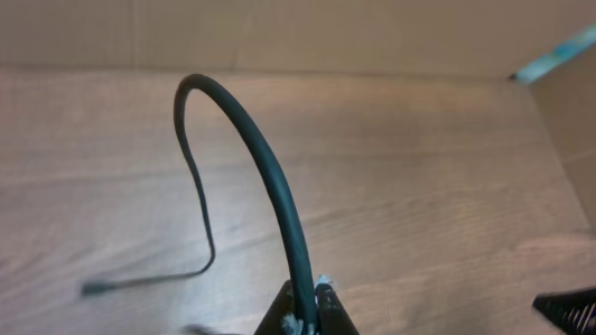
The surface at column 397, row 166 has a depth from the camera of 654 mm.
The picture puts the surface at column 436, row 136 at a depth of 715 mm.
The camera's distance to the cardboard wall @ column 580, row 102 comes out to 786 mm.
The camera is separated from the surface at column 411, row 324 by 552 mm.
